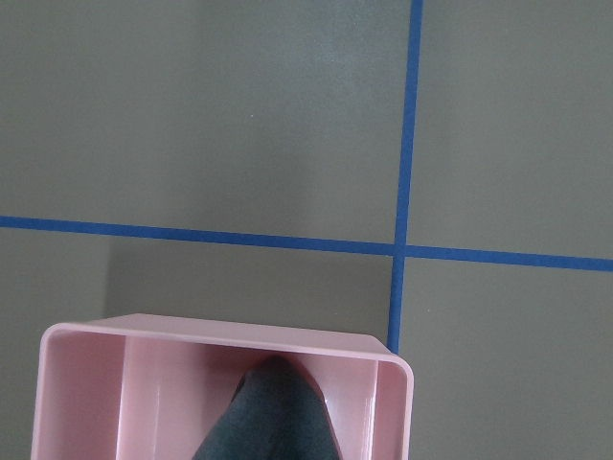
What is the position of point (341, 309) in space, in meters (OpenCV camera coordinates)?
(0.030, 0.071, 0.389)

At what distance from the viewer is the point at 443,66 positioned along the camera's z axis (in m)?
0.388

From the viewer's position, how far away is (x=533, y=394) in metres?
0.377

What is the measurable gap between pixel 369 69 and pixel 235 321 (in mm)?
253

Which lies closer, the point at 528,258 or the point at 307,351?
the point at 307,351

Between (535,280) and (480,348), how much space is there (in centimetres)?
7.5

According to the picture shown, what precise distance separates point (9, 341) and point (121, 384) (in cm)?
11.6

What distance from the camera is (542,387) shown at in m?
0.377

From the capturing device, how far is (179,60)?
0.404 m

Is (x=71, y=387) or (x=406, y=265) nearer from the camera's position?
(x=71, y=387)

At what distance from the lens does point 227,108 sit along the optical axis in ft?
1.311

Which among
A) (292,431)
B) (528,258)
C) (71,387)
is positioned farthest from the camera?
(528,258)

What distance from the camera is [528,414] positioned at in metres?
0.377

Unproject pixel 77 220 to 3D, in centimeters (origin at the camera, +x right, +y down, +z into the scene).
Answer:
(-21.2, -0.7, 40.7)

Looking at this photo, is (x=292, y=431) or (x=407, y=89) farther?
(x=407, y=89)

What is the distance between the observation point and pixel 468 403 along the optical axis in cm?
38.0

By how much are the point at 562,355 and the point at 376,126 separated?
253 millimetres

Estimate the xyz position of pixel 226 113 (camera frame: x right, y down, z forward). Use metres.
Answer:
(-0.073, -0.104, 0.400)

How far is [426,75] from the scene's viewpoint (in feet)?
1.274

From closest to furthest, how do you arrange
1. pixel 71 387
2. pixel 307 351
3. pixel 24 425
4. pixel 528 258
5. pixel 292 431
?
pixel 307 351, pixel 71 387, pixel 292 431, pixel 528 258, pixel 24 425

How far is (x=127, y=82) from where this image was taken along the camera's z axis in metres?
0.406

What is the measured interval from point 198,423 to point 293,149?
257 millimetres

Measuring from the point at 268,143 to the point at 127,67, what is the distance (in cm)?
14.9
